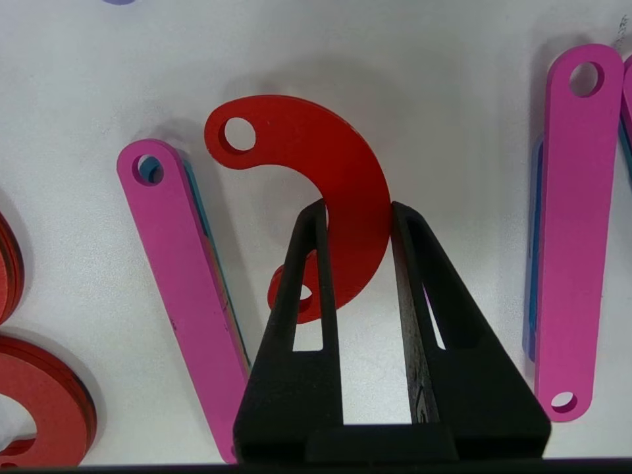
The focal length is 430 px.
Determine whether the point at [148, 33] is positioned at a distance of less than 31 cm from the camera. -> yes
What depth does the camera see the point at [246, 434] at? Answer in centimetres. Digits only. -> 6.6
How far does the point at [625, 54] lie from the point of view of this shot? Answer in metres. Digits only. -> 0.122
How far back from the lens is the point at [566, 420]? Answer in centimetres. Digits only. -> 15.5
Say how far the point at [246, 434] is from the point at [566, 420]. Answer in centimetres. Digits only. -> 14.2
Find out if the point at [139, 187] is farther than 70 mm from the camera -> yes
